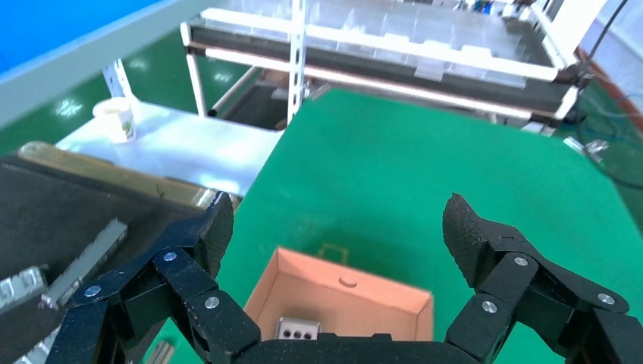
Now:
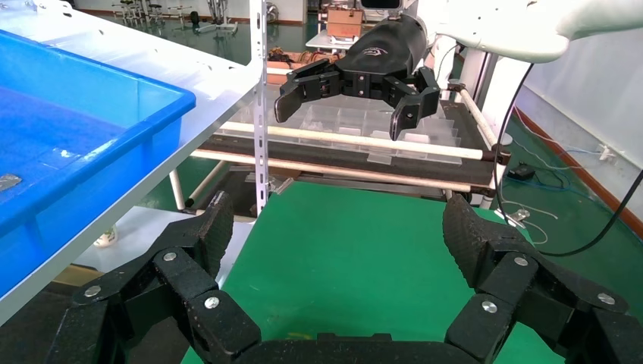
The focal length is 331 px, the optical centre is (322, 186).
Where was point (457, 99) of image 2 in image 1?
[524, 15]
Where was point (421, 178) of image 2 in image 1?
[474, 99]
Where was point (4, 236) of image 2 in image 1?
out of view
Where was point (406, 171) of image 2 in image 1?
[459, 89]
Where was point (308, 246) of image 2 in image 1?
[347, 156]
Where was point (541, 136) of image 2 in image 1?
[601, 78]
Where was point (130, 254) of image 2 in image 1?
[149, 153]
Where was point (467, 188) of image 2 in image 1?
[527, 116]
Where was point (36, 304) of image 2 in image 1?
[52, 192]
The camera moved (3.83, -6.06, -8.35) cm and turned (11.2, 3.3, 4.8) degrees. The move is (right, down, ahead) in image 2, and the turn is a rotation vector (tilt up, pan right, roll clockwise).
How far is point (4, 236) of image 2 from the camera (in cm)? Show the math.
Same point in image 1: out of view, so can't triangulate
Estimated depth: about 20.0 cm
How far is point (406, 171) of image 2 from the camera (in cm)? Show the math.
Same point in image 1: (459, 89)
Lens distortion: small
With the camera's turn undone = (459, 89) rotated by (-11.2, -3.3, -4.8) degrees = (427, 148)
Shift in y = 148 - 171 = -23 px
Pixels from centre = 148 - 186 = -38 px
Depth = (focal length * move down - pixels from centre * move ahead) / shift = (331 * (-6.06) - (-38) * (-8.35)) / (-23) = (-2005.86 - 317.3) / (-23) = -2323.16 / (-23) = 101.0 cm
